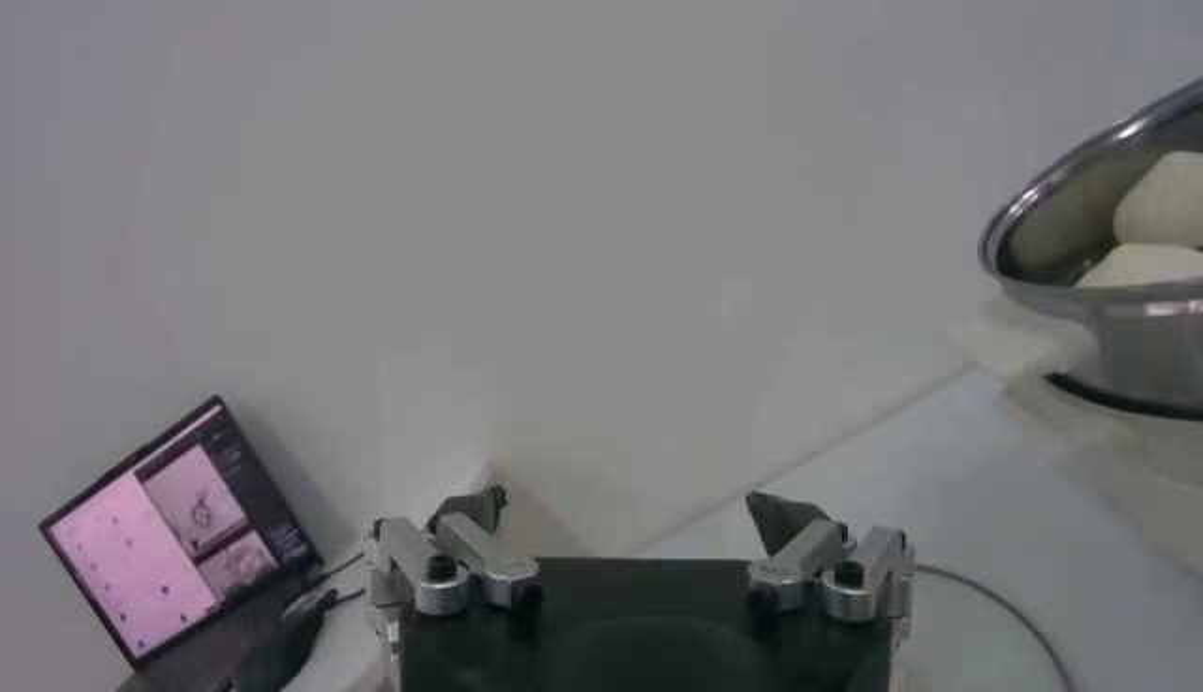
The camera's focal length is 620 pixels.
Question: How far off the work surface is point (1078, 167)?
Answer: Its height is 22.1 cm.

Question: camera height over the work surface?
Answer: It's 39.3 cm up.

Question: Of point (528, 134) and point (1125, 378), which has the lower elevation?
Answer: Point (1125, 378) is lower.

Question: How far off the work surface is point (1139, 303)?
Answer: It's 21.8 cm up.

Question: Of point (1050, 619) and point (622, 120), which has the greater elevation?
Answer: Point (622, 120) is higher.

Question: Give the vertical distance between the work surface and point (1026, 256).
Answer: Its height is 19.3 cm.

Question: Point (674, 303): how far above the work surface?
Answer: Its height is 24.1 cm.

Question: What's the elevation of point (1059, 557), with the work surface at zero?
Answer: Its height is 0.0 cm.

